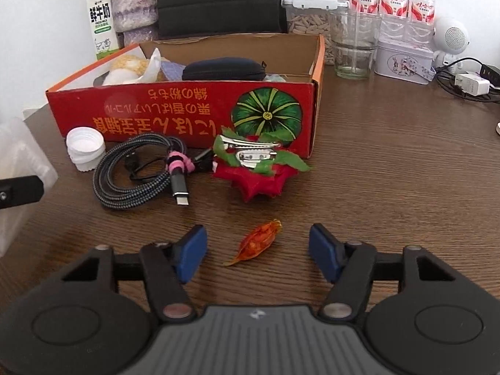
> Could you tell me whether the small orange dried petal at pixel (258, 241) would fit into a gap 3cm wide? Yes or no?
Yes.
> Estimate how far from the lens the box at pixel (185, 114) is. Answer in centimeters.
23.4
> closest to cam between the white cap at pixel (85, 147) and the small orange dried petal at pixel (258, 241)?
small orange dried petal
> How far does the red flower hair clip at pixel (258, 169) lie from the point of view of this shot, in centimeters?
18.1
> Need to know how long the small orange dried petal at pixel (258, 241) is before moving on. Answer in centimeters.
4.3
